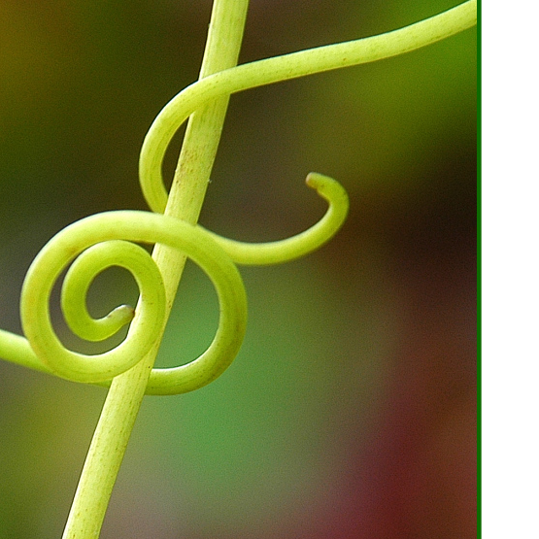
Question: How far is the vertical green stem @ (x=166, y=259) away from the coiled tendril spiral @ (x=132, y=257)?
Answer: 0.6 cm

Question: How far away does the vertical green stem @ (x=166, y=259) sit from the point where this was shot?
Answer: 11.7 cm

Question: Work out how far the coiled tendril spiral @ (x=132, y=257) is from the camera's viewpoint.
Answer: 11.2 cm

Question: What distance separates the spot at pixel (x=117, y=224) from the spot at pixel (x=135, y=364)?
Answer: 1.2 cm

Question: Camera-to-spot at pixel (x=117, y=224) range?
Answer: 10.8 cm

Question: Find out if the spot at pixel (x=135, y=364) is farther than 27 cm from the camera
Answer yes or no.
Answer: no

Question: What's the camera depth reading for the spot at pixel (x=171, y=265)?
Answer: 11.6 cm

